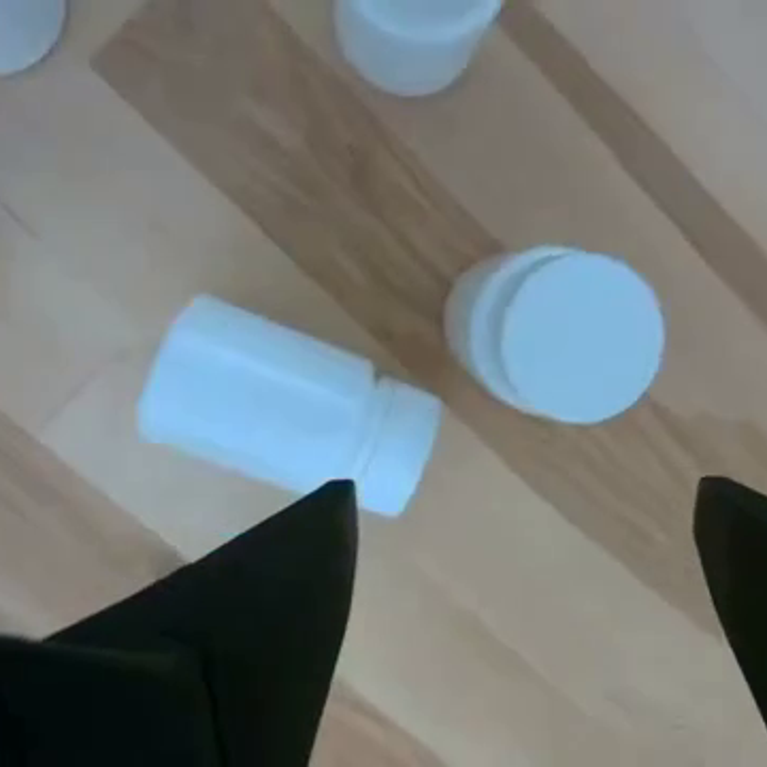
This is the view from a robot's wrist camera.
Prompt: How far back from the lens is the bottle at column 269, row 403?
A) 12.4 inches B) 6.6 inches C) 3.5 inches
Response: B

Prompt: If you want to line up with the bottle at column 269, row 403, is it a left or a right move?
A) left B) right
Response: A

